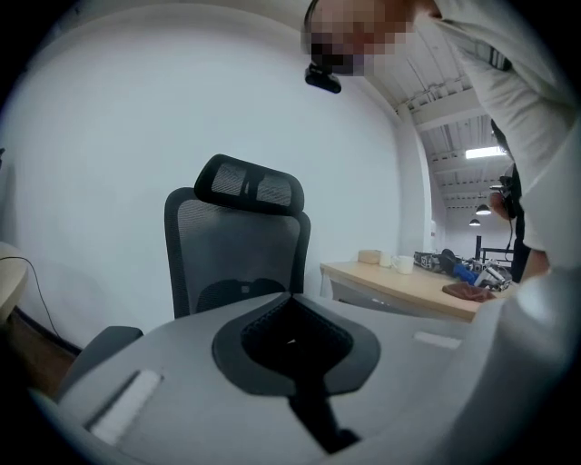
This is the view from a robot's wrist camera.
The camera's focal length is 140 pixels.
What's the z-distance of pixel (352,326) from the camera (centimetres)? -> 6.0 centimetres
